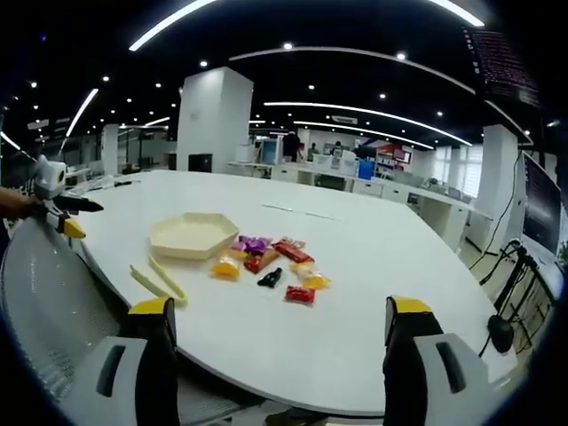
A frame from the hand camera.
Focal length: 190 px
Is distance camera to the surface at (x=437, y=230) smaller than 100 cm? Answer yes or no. No.
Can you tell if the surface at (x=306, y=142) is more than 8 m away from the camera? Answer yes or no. No.
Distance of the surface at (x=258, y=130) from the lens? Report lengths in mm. The depth is 5643 mm.
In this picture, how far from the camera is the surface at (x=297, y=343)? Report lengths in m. Roughly 0.19 m from the viewpoint.
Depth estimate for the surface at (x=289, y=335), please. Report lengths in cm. The surface at (x=289, y=335) sits about 20 cm away.
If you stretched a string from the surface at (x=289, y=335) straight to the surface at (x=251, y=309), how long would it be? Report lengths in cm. roughly 7 cm
